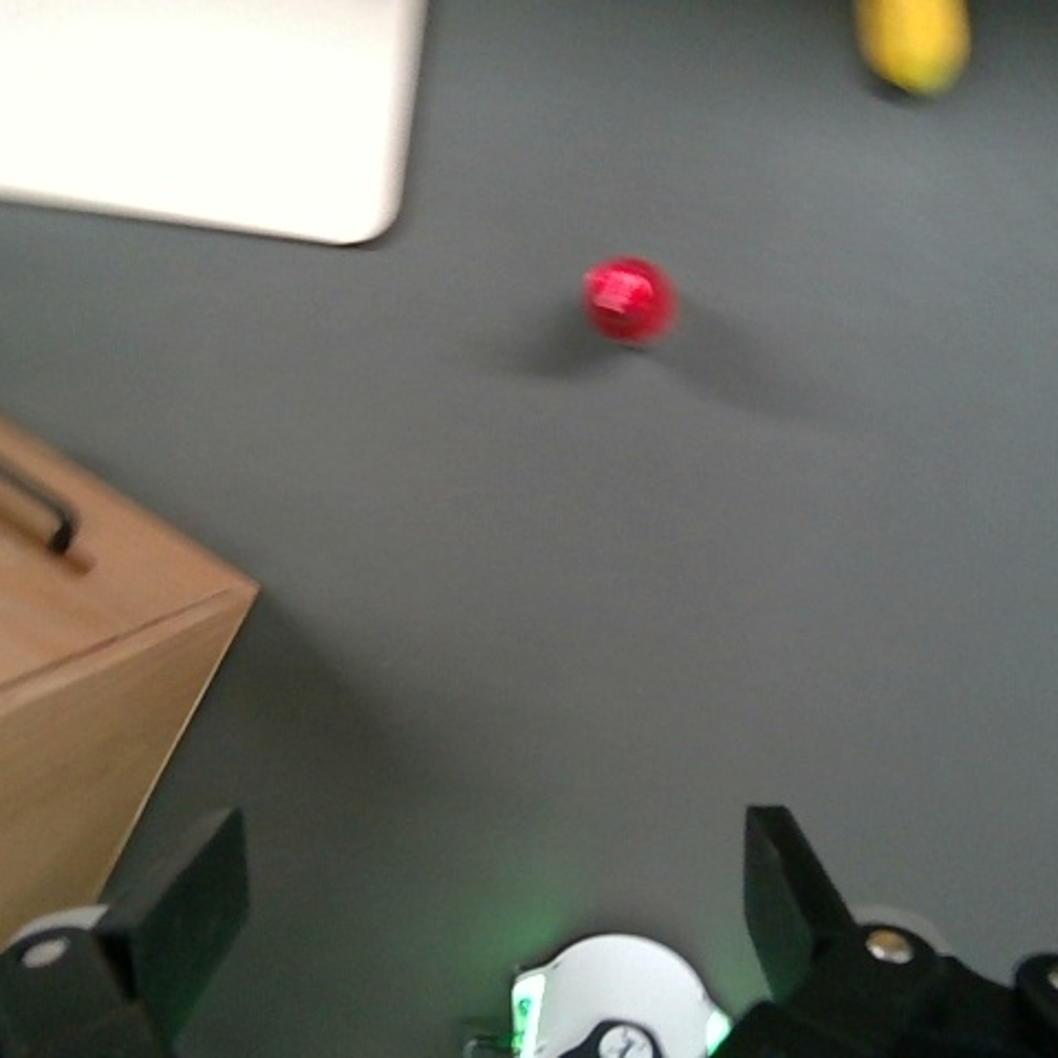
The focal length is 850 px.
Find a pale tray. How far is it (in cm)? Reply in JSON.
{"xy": [179, 111], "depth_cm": 64.2}
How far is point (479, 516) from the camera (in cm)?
66.7
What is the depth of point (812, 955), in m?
0.103
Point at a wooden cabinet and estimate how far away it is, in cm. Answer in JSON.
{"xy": [1, 662], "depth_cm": 46.5}
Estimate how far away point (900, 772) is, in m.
0.658
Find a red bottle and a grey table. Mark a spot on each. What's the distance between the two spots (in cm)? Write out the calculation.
Red bottle: at (627, 296), depth ≈ 55.5 cm
Grey table: at (816, 620), depth ≈ 64.6 cm
Difference in the image plane ≈ 27.0 cm
Depth difference = 64.6 - 55.5 = 9.1 cm
Distance = √(difference in the image plane² + depth difference²) = √(27.0² + 9.1²) = 28.5 cm
